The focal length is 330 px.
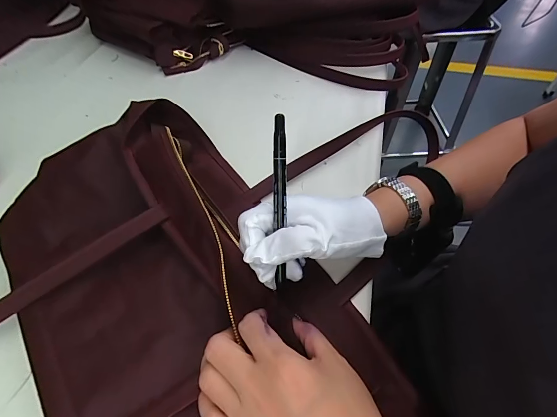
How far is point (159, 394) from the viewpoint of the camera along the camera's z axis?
0.23 meters

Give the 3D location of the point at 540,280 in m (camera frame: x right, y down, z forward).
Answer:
(0.120, 0.033, 0.150)

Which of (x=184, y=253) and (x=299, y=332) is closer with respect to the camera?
(x=299, y=332)

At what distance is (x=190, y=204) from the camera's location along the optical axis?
27.8cm

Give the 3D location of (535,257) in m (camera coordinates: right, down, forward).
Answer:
(0.124, 0.024, 0.158)

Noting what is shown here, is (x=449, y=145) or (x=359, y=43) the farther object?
(x=449, y=145)

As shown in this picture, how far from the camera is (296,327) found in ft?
0.82

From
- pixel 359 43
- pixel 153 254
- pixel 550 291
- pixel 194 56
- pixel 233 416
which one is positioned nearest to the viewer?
pixel 550 291

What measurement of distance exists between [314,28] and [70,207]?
1.329 feet

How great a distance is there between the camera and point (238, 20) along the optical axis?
0.49m

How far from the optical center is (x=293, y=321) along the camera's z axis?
10.02 inches

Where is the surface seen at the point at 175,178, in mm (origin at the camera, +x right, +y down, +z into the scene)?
(-90, -26, 285)

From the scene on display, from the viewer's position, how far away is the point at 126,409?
22.4 cm

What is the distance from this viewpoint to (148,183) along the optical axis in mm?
296

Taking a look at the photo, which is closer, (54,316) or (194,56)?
(54,316)

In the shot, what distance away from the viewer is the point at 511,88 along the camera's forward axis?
146.9 cm

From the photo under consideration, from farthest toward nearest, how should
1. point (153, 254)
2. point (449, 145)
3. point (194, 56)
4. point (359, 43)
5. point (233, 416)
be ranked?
1. point (449, 145)
2. point (194, 56)
3. point (359, 43)
4. point (153, 254)
5. point (233, 416)

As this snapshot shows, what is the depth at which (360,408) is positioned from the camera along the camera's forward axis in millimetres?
187

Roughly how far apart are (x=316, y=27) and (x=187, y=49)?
7.99 inches

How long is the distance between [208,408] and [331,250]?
134 mm

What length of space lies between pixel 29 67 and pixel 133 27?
17.8 centimetres

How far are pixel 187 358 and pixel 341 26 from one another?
47.7 centimetres

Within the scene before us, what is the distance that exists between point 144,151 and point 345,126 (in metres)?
0.29
